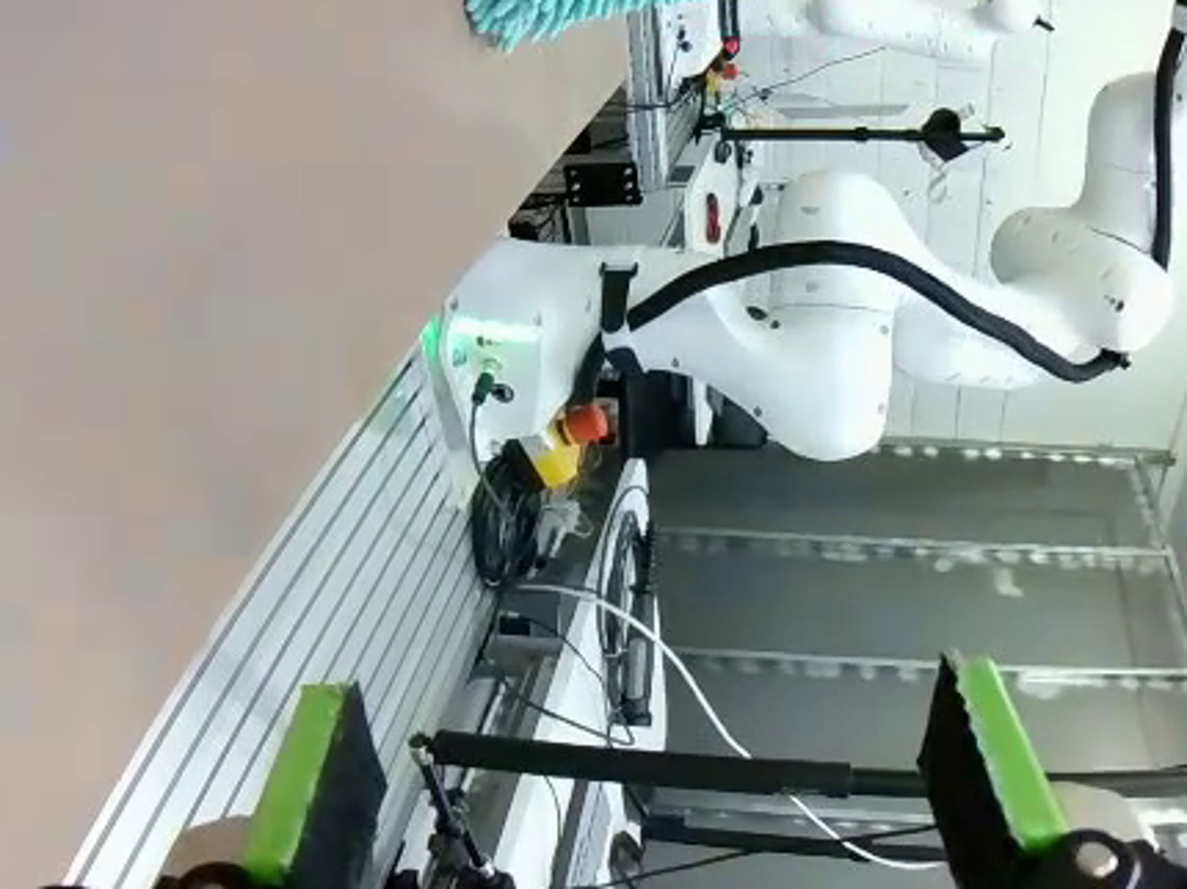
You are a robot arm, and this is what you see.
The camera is 21.6cm above the work surface.
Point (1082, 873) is 24.6cm above the work surface.
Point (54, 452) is 0.0cm above the work surface.
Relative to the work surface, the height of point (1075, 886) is 24.5cm.
